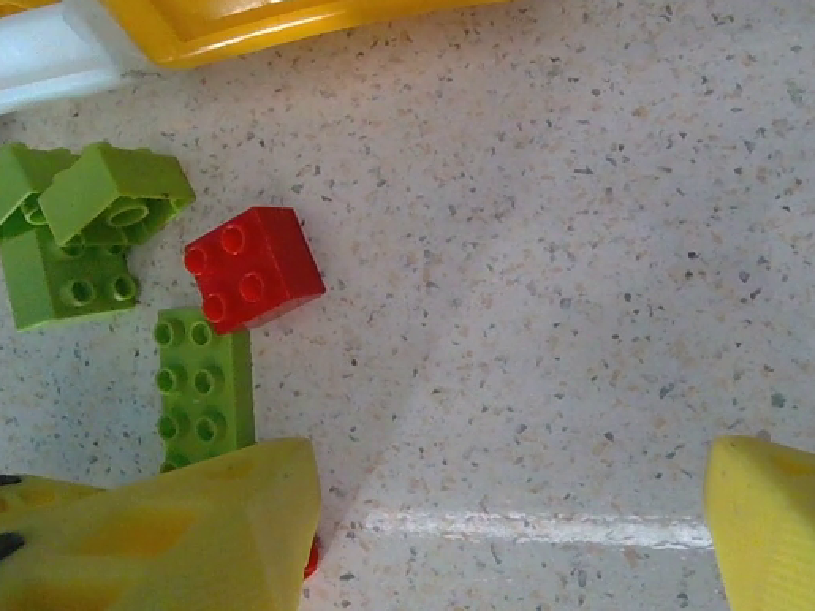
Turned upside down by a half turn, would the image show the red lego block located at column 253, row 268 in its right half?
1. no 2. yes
2.
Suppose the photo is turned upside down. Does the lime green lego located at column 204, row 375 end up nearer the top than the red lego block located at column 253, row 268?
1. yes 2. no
1.
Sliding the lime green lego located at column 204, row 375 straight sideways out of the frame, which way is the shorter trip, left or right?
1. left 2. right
1.
